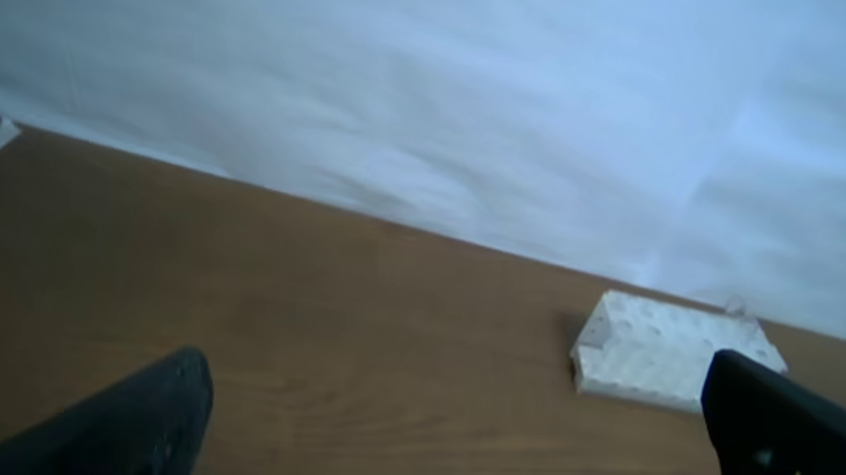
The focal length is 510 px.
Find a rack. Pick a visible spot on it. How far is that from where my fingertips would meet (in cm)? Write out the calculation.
Where the fingertips would meet: at (454, 382), depth ~ 9.6 cm
Rack: at (670, 353), depth ~ 48.1 cm
Forward = object depth - fingertip depth = 48.1 - 9.6 = 38.5 cm
Right of the fingertips ~ 20.6 cm
Down from the fingertips ~ 11.5 cm
Total distance = sqrt(forward**2 + right**2 + down**2) = sqrt(38.5**2 + 20.6**2 + 11.5**2) = 45.2 cm
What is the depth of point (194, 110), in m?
0.61
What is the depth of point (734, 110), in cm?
55.6
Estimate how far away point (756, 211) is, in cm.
61.5
